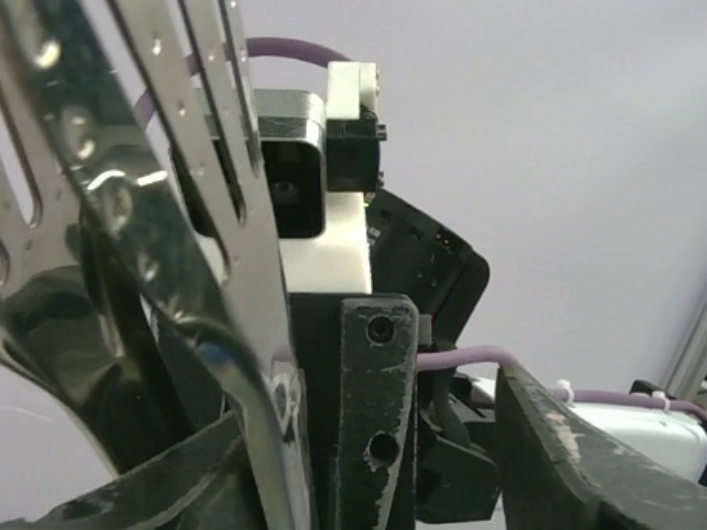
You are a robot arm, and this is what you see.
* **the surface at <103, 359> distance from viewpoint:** 92 millimeters
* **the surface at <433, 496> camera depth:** 288 millimeters
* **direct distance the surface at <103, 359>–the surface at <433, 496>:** 226 millimeters
